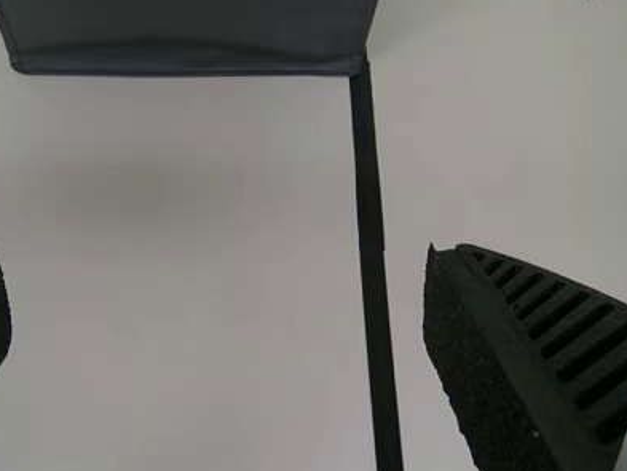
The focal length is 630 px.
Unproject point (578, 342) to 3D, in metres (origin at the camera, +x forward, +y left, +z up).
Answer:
(0.087, -0.035, -0.014)

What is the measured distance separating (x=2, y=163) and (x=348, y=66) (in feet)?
0.962

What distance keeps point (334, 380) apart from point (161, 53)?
290 millimetres

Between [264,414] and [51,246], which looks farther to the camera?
[51,246]

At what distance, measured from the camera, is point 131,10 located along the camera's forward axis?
45.0cm

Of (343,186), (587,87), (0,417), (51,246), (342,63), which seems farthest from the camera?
(587,87)

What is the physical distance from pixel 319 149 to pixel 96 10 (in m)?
0.201

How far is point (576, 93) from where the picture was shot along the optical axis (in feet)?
1.850

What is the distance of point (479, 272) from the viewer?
0.347 ft

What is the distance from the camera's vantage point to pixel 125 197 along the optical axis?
1.543ft

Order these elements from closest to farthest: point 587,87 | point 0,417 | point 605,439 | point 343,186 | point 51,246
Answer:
point 605,439 < point 0,417 < point 51,246 < point 343,186 < point 587,87

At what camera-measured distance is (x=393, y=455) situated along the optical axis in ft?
1.379

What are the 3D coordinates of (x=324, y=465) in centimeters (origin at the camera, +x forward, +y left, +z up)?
(41.2, -0.7, -14.9)

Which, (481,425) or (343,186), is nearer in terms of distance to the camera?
(481,425)

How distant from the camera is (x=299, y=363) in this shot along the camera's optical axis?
437 millimetres

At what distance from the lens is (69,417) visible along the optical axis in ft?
1.319

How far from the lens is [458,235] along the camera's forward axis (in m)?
0.493

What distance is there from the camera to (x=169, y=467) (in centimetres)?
39.8

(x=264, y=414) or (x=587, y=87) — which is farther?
(x=587, y=87)

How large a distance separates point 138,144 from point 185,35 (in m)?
0.093

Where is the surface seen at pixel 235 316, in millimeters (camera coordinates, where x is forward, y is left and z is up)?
(444, 56, -58)

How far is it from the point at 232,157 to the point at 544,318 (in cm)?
42.2

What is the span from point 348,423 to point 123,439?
0.149m
